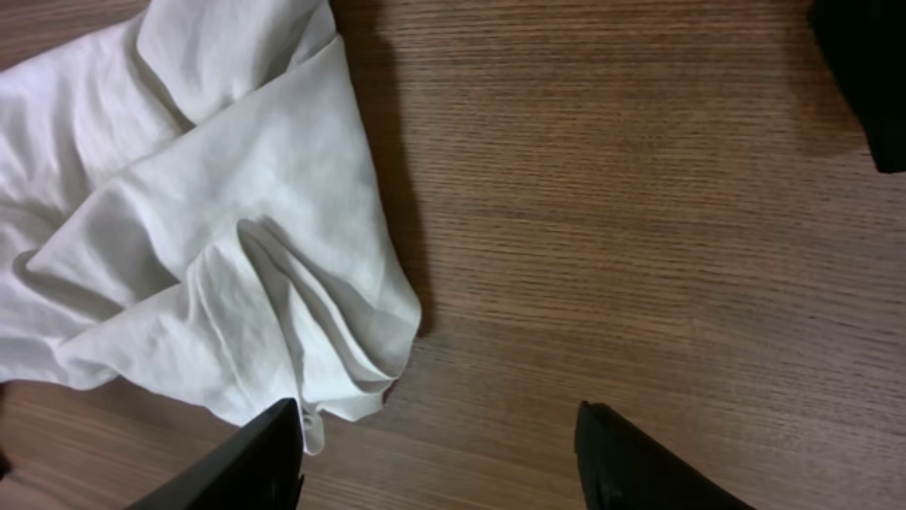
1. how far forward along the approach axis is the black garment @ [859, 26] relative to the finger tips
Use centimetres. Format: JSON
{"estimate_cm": 7.5}
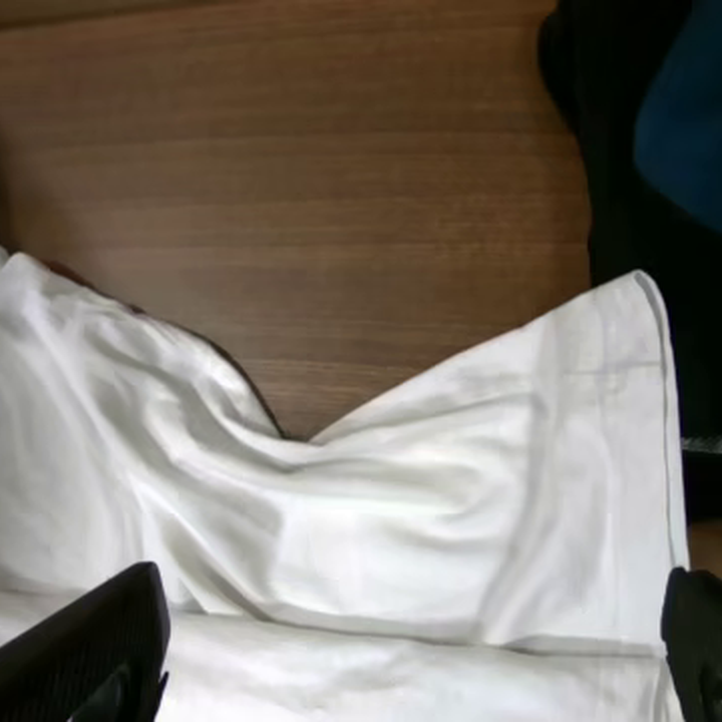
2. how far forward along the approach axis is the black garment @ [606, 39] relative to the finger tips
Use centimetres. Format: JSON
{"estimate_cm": 26.8}
